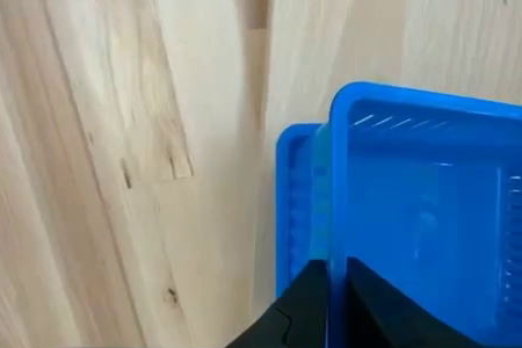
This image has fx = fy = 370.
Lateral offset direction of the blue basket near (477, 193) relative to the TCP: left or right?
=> Right
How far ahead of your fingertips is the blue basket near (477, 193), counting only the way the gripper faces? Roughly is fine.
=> 10 cm
